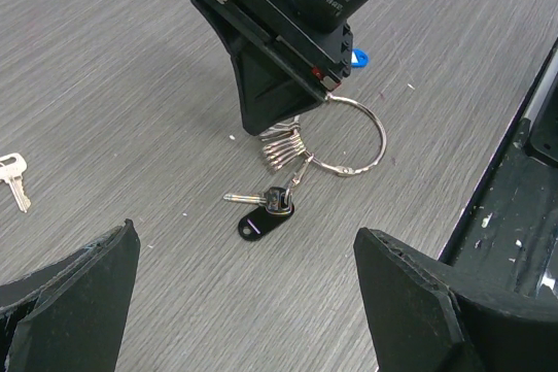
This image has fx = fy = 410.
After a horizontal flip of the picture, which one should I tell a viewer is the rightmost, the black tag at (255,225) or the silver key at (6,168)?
the silver key
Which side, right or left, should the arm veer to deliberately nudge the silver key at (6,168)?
left
